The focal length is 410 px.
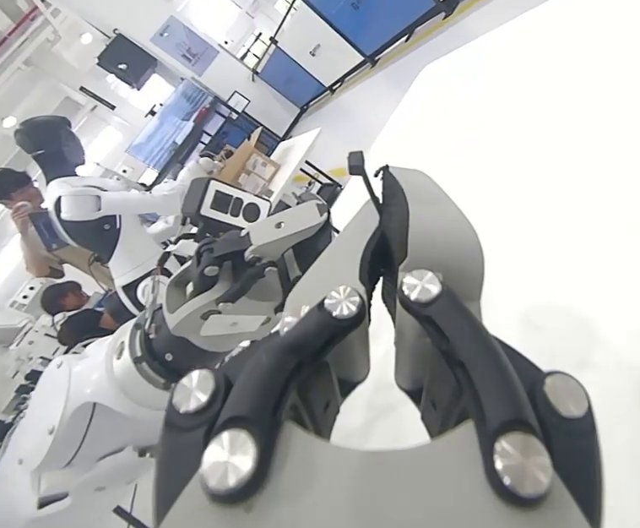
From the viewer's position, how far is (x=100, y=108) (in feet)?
17.653

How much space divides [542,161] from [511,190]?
0.037 metres

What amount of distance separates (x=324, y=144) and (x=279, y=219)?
3.690m

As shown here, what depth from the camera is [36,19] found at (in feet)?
15.856

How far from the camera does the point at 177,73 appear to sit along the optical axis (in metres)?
4.165

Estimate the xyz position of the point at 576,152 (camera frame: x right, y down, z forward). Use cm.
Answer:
(21.4, -9.2, 27.1)

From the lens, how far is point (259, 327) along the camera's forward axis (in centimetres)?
27.3

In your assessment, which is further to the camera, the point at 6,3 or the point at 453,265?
the point at 6,3

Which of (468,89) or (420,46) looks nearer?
(468,89)

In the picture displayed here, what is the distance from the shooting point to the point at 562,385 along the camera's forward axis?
0.067 m

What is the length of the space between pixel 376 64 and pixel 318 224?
3.878 metres

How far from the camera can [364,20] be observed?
10.531 ft

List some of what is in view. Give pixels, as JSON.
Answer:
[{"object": "zip tie", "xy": [358, 163]}]

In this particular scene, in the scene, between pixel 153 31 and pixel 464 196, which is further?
pixel 153 31

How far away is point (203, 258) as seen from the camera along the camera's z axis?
0.796 feet

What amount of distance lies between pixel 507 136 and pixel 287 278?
27.8 cm

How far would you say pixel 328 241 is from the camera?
237 millimetres

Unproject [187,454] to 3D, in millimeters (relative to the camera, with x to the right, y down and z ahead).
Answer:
(-20, 30, 73)
